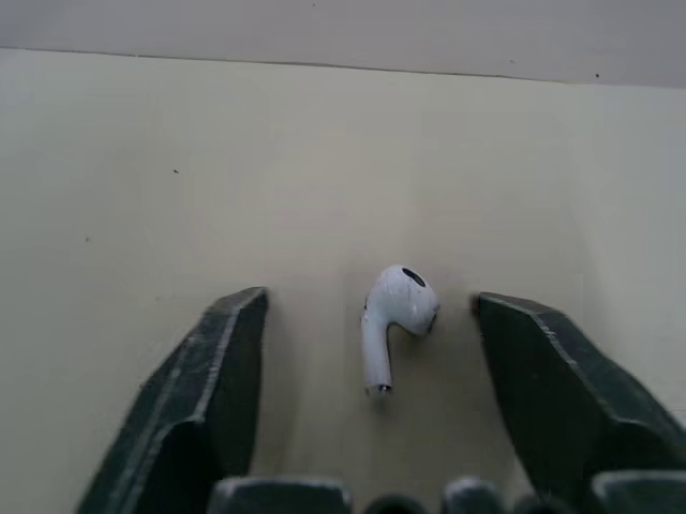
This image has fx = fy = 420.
Could you estimate how far the point at column 580, row 354 is from the camera (inches)? No need to be exact.
3
Could you estimate how far the point at column 332, row 330 is from the camera (inches)? No need to be exact.
4
Could you estimate how far the white earbud at column 399, row 296 is from the camera (inches)? No need to be exact.
4
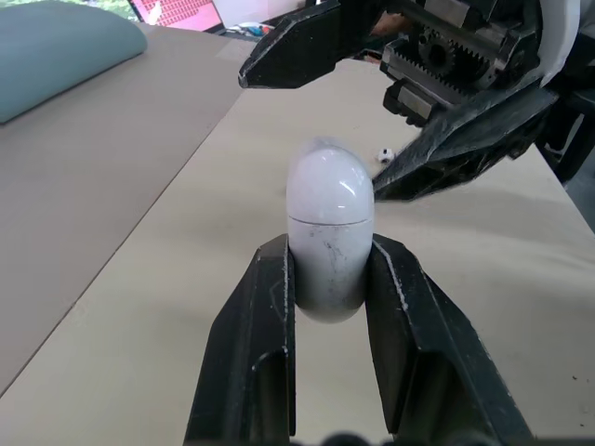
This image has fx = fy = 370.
Could you estimate how far the small white earbud at column 382, row 153 is from the camera (inches)? No need to be exact.
14
Could you estimate how far the case at column 329, row 222 is from the camera (inches)? No need to be exact.
3
Could you estimate how far the point at column 557, row 62 is from the camera (inches)? No need to be exact.
4
